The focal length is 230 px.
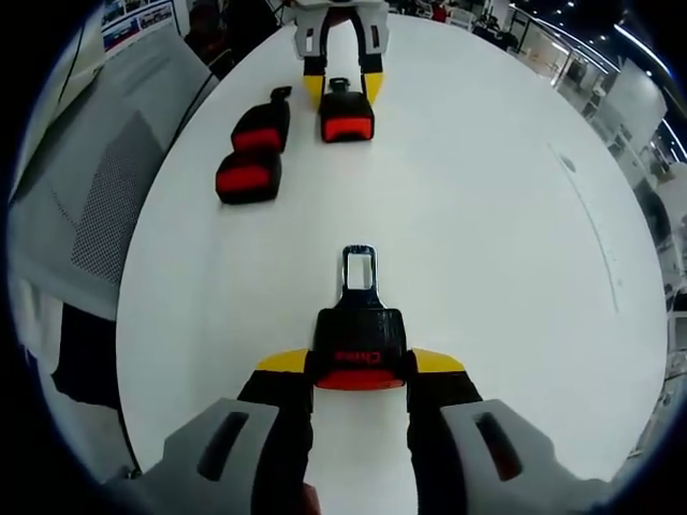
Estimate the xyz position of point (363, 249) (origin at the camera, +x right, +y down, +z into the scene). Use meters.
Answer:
(0.009, -0.006, 0.157)

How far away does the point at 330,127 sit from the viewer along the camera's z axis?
186 millimetres

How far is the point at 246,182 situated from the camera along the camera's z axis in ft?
0.51

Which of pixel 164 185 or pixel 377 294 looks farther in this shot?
pixel 164 185

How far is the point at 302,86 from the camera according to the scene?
0.27 metres

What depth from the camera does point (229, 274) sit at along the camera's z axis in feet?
0.49

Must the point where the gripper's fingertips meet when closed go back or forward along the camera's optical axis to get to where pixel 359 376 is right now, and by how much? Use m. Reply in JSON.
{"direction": "back", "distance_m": 0.020}

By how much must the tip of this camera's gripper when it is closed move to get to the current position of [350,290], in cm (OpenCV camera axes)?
(-0.4, -4.1, 1.7)

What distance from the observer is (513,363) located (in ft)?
0.41

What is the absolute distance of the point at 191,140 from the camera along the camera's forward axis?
0.718ft

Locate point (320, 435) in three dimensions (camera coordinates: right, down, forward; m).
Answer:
(-0.019, 0.110, 0.109)

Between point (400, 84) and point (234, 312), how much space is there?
383 mm

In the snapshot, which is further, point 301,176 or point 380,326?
point 301,176

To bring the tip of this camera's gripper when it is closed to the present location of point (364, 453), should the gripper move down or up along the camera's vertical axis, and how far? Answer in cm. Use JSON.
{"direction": "down", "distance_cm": 6.2}

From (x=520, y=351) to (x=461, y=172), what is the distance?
0.17 metres

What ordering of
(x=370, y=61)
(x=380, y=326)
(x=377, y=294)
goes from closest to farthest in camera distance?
(x=380, y=326) → (x=377, y=294) → (x=370, y=61)

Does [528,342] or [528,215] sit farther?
[528,215]

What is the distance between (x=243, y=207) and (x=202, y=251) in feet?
0.17

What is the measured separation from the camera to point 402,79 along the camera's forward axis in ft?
0.96

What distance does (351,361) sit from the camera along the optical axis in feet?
0.36

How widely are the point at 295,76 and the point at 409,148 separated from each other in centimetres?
25.8

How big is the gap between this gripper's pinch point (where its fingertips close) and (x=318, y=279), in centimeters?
5.9

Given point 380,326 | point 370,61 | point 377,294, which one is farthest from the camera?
point 370,61

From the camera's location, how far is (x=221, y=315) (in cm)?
13.7

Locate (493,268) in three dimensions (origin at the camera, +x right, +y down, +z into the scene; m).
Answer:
(0.114, 0.009, 0.157)

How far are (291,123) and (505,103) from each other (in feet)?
1.42

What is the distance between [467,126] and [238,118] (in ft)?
1.00
